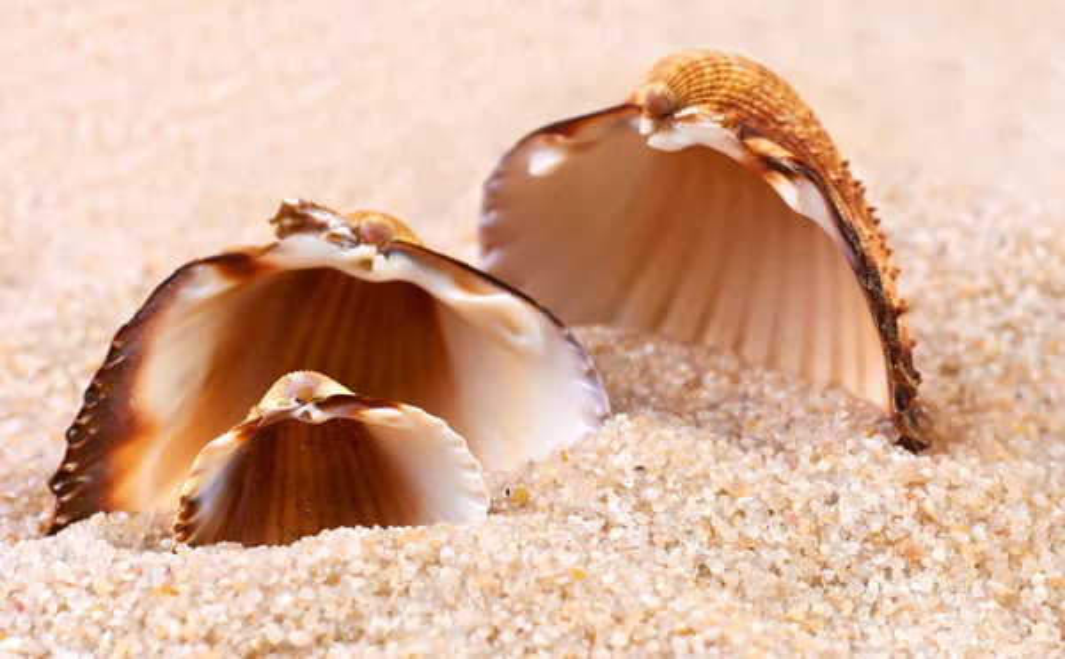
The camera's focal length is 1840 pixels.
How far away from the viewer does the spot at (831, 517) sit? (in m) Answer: 0.134
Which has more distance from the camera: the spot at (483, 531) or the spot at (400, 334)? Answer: spot at (400, 334)
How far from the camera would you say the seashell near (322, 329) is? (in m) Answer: 0.151
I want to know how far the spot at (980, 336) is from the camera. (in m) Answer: 0.169
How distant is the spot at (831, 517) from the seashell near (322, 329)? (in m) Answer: 0.045
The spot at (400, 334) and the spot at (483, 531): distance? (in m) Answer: 0.028
